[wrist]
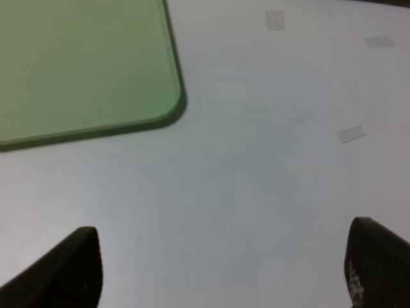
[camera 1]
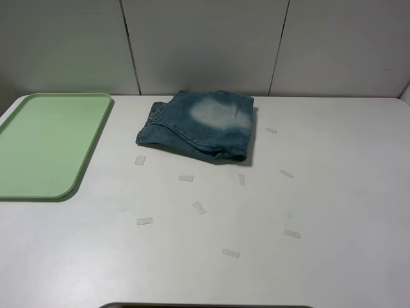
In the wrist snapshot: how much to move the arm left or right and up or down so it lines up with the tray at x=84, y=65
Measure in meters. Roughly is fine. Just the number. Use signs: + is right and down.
(-0.11, -0.02)
